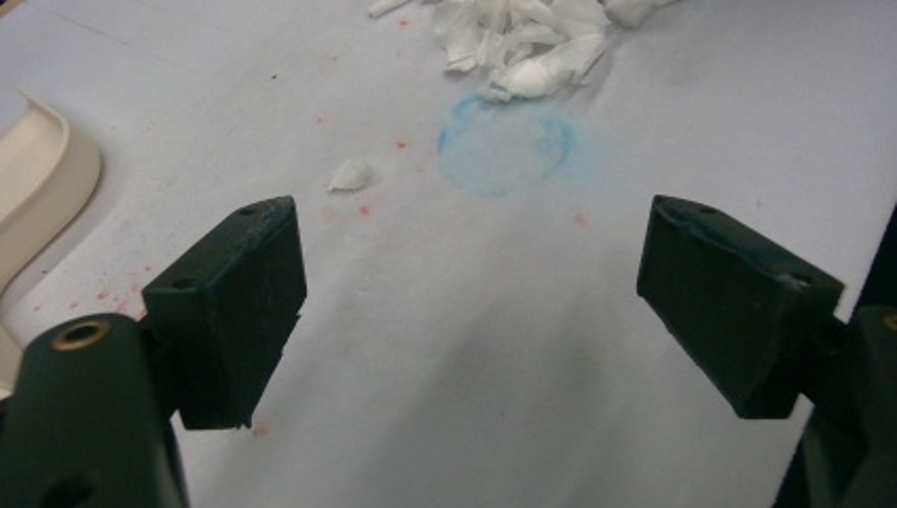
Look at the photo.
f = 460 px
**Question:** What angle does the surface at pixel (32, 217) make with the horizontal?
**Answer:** approx. 86°

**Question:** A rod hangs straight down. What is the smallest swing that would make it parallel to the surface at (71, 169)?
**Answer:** approx. 3°

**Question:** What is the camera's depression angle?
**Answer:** approx. 58°

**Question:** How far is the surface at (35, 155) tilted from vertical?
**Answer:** approx. 82°

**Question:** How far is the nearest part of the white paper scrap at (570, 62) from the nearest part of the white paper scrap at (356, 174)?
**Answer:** approx. 4.8 centimetres

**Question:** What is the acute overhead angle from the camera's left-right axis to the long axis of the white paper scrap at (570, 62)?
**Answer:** approx. 27°

